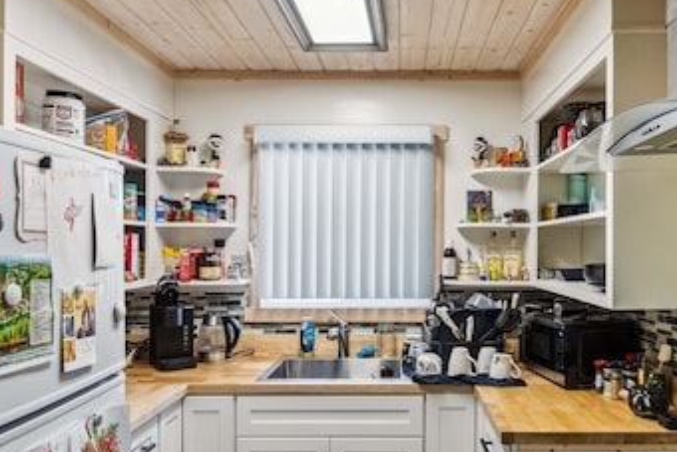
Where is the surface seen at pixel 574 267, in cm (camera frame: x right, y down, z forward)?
(115, 20, 253)

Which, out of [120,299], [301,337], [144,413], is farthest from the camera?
[301,337]

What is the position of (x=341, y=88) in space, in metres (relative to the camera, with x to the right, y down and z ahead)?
(0.04, -0.73, 3.09)

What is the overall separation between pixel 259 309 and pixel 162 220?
0.66m

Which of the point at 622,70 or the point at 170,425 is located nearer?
the point at 622,70

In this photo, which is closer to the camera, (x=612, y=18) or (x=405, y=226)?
(x=612, y=18)

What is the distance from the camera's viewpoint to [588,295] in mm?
1881

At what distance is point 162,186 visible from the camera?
310 cm

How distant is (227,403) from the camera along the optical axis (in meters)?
2.29

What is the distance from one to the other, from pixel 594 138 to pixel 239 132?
7.18 ft

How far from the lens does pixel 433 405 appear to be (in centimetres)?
216

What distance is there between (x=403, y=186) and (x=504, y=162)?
56cm

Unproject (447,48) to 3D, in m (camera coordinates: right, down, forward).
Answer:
(0.54, -0.84, 2.69)

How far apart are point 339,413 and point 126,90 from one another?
172 centimetres

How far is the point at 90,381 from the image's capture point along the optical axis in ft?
4.34

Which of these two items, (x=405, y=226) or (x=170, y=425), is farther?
(x=405, y=226)

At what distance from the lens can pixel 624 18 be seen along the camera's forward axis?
1733 millimetres

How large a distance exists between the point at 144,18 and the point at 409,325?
1852 millimetres

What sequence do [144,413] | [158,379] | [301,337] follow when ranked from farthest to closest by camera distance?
[301,337] → [158,379] → [144,413]

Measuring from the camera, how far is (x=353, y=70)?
10.0ft

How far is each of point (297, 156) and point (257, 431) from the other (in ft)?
4.81

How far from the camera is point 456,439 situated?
2.13 metres

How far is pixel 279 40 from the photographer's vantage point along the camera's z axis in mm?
2698
